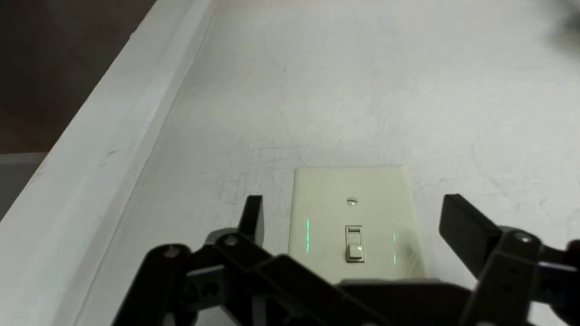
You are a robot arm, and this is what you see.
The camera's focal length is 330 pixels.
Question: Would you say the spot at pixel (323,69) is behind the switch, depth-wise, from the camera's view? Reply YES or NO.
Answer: YES

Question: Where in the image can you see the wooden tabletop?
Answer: No wooden tabletop in view

